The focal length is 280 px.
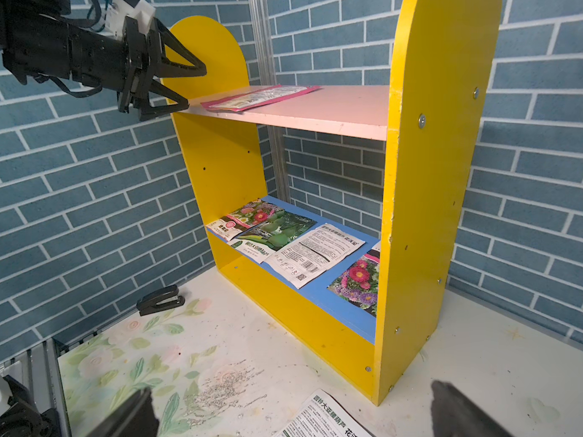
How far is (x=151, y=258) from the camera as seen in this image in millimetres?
753

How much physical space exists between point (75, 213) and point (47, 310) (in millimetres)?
221

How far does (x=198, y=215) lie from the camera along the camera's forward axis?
0.813 meters

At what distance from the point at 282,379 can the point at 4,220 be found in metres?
0.604

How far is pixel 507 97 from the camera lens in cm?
47.3

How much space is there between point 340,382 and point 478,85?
1.487 feet

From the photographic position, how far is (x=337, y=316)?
42.6 centimetres

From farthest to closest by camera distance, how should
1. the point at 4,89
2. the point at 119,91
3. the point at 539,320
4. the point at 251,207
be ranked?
the point at 251,207, the point at 539,320, the point at 4,89, the point at 119,91

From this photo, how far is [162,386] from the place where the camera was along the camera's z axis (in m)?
0.509

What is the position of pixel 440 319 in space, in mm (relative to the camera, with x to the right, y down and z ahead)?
(303, 193, 577)

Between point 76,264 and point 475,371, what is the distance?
0.839 m

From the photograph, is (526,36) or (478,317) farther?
(478,317)

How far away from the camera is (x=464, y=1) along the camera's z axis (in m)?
0.257

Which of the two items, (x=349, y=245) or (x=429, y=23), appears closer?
(x=429, y=23)

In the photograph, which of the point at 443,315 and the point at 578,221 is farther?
the point at 443,315

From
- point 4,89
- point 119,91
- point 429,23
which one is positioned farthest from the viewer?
point 4,89

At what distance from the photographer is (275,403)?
1.519 ft

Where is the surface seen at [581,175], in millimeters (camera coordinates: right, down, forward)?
(436, -60, 441)

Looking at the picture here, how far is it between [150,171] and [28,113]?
0.234 metres

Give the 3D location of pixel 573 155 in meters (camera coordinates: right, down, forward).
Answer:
(0.422, -0.088, 0.441)

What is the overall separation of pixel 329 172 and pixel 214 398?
1.938 ft

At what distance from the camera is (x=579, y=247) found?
47.2 cm

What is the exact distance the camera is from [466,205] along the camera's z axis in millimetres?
580
